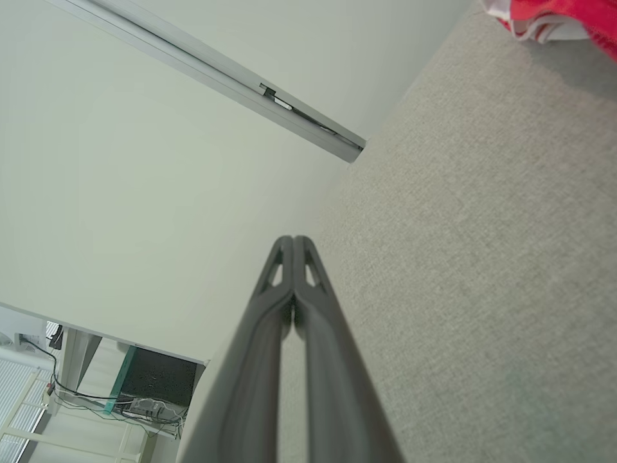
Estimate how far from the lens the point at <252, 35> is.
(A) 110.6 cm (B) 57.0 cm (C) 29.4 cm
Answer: B
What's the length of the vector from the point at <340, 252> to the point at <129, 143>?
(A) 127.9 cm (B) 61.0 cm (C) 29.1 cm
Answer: B
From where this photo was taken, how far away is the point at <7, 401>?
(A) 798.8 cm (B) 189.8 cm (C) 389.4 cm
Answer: B
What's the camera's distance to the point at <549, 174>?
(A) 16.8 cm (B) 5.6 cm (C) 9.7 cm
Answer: A
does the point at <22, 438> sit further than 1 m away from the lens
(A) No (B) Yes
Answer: B
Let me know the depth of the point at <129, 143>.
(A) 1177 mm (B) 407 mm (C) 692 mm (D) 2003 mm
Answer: C
